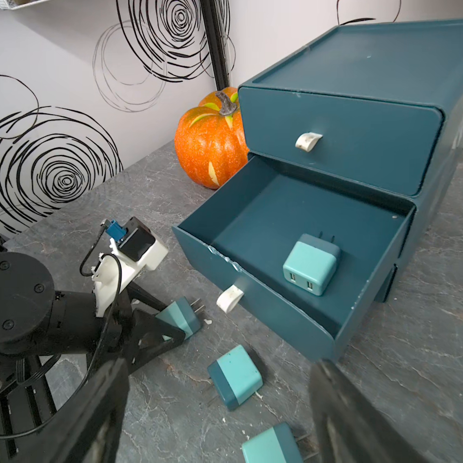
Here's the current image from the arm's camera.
required jaw opening for the top drawer = 6.8 centimetres.
the top drawer len = 18.0 centimetres.
